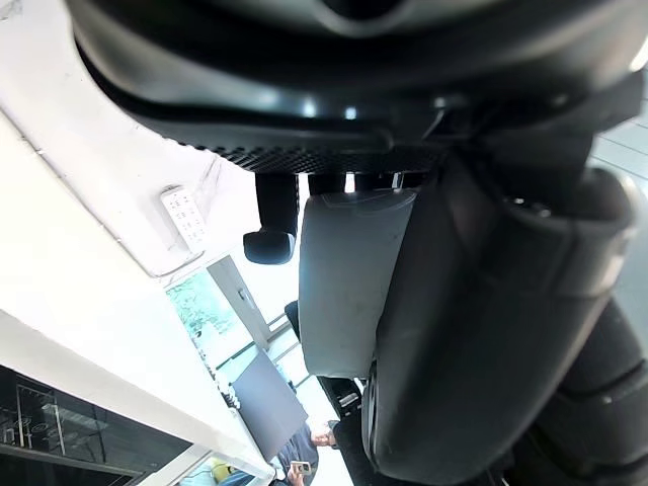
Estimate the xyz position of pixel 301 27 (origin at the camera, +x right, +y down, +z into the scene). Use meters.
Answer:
(-0.005, -0.032, 0.043)

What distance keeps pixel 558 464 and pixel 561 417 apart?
15 mm

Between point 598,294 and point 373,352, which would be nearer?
point 598,294

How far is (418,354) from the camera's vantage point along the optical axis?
6.3cm

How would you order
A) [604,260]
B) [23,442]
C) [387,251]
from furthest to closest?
[23,442], [387,251], [604,260]

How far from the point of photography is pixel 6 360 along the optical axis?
266mm

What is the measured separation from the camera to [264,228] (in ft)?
0.43

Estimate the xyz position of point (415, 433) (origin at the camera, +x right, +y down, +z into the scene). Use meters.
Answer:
(0.018, 0.041, 0.070)

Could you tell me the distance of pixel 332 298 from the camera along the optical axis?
9.3cm

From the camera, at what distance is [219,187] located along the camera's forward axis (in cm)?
96.0

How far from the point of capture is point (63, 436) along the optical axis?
403 mm

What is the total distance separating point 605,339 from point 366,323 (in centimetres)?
5.5

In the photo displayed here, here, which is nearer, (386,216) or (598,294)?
(598,294)

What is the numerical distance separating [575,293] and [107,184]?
941 mm

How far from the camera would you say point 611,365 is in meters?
0.06

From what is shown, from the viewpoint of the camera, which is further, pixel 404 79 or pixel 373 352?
pixel 373 352

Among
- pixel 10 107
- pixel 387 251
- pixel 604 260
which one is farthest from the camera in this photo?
pixel 10 107

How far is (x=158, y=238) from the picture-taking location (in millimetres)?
922

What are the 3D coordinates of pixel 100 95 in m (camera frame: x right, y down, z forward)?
(-0.505, -0.340, 0.645)

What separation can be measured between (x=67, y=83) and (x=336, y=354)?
82.8 cm

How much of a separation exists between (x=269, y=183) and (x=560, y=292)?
0.10 m

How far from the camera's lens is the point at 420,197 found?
64mm

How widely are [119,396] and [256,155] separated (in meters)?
0.46
